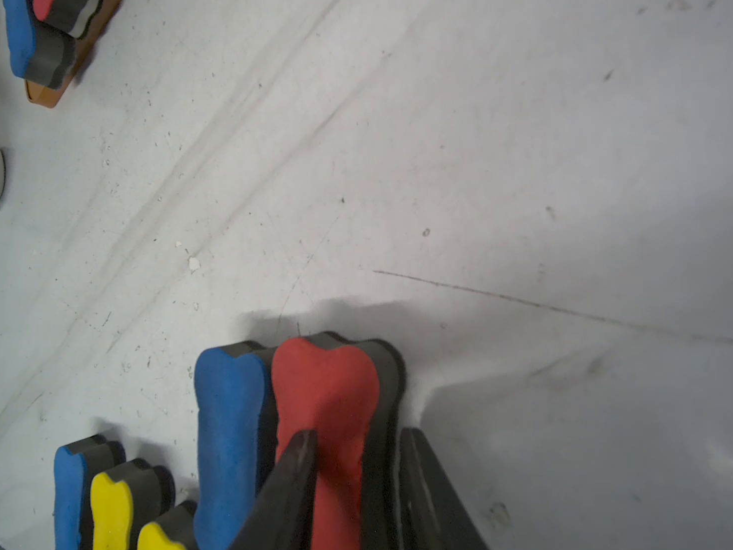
[INFO] forward end effector travel left to the red eraser seen at [323, 387] (cm): 1.0
[INFO] sideways alignment to the red eraser seen at [323, 387] (cm): 1.1 to the left
[INFO] wrist frame vert delta from the gripper's centerline to the red eraser seen at [323, 387] (cm): 1.2 up
